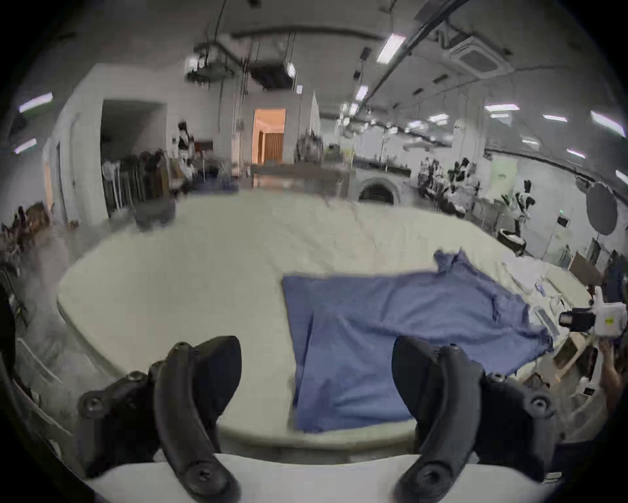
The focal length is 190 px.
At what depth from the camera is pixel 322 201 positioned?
102.4 centimetres

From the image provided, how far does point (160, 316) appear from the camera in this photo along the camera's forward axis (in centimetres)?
25.2

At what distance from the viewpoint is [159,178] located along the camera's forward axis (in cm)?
321.0

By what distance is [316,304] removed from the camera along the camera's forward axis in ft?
1.12

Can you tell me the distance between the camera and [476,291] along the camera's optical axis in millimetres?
391

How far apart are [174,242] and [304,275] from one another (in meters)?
0.41

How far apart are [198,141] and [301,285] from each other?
18.838 ft

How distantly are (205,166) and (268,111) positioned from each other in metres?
2.92

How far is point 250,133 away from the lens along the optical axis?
17.731 ft

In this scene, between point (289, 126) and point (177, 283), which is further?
point (289, 126)

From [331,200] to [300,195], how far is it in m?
0.20

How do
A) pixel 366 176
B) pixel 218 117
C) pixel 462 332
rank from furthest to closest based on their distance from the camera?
1. pixel 218 117
2. pixel 366 176
3. pixel 462 332

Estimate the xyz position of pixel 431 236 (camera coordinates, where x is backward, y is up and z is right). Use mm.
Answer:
(-731, 69, 526)

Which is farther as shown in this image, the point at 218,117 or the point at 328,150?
the point at 328,150

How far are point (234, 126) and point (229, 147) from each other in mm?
748

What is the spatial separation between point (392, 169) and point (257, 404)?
1811 millimetres

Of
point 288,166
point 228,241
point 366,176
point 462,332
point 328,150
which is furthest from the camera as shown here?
point 328,150

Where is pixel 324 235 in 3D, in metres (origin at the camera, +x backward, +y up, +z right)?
(-0.612, 0.055, 0.032)

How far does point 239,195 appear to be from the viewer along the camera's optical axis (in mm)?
978

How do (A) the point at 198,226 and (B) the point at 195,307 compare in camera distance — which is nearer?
(B) the point at 195,307

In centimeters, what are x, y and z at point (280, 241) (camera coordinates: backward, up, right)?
(-53.9, 3.1, -9.9)

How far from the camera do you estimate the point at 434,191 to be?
576.7cm

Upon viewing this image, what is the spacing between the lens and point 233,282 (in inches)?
14.37
